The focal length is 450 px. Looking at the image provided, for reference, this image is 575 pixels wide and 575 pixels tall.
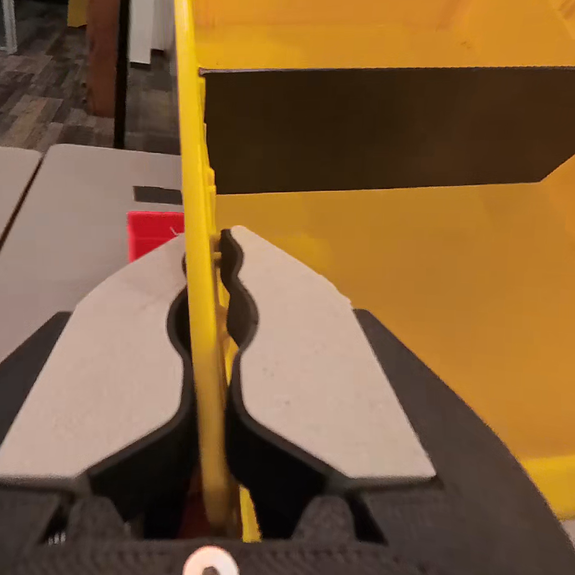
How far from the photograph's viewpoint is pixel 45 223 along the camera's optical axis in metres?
0.511

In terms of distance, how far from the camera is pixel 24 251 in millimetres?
460

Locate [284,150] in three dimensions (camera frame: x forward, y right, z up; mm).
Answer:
(197, -3, 61)

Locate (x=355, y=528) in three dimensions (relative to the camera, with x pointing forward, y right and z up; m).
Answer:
(0.063, 0.008, -0.032)

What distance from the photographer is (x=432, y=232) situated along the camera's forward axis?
0.233m

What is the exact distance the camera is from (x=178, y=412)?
0.071 meters

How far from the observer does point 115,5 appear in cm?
228.1

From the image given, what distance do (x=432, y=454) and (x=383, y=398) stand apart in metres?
0.011

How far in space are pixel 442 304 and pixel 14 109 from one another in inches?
118.03

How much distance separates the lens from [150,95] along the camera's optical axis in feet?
10.461

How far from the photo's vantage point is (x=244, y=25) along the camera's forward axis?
0.889ft

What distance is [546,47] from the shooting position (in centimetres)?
25.3

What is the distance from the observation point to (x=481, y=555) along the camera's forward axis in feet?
0.200

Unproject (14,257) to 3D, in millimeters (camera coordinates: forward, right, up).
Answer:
(448, -304, 34)
